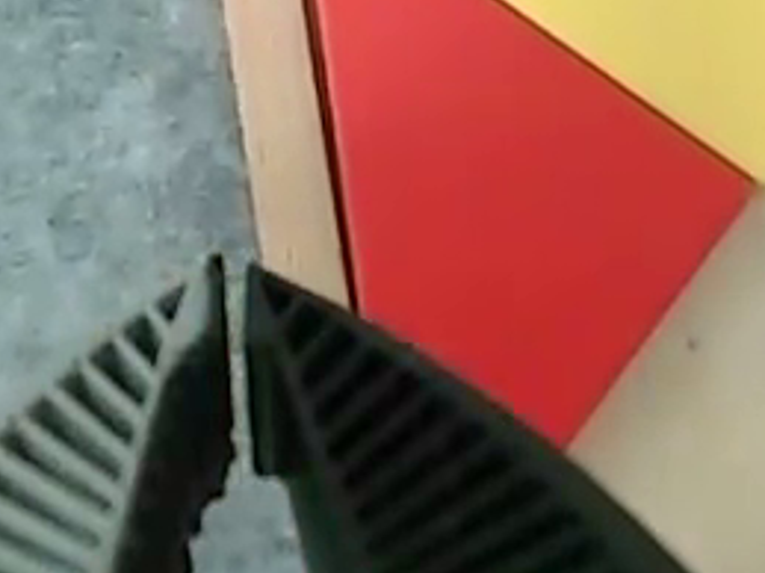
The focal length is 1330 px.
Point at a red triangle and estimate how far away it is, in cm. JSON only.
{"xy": [533, 217], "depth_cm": 16.0}
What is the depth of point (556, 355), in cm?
15.8
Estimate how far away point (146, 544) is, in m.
0.095
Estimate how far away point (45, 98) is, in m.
0.175
